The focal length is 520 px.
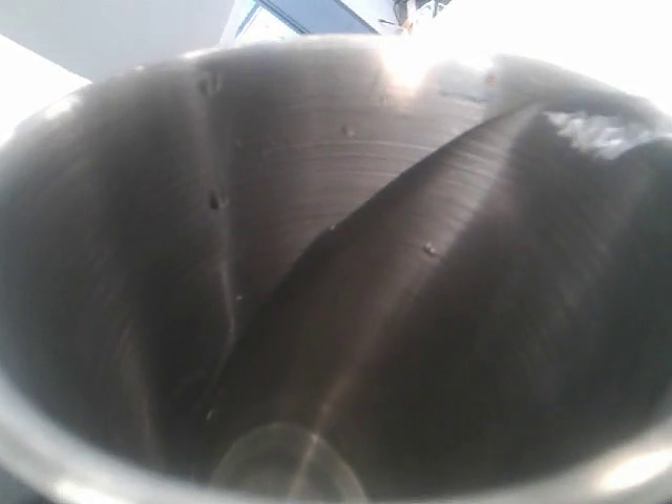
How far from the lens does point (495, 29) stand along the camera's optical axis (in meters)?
0.535

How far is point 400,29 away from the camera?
6.997 ft

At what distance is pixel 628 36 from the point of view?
1.260 ft

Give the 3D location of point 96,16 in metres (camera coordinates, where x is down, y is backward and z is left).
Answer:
(-0.468, -1.149, 0.525)

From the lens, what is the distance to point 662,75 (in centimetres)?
34.5

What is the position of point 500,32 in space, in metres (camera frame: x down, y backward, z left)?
(-0.198, -0.525, -0.167)

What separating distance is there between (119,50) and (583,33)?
1.052 meters

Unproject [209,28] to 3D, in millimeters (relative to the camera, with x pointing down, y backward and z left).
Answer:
(-545, -1418, 342)

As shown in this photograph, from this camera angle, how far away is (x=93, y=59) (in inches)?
44.61

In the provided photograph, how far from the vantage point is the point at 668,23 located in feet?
1.178

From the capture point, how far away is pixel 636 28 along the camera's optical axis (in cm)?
38.1

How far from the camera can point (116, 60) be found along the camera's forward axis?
1.174 metres

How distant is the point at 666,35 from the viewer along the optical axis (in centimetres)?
35.6
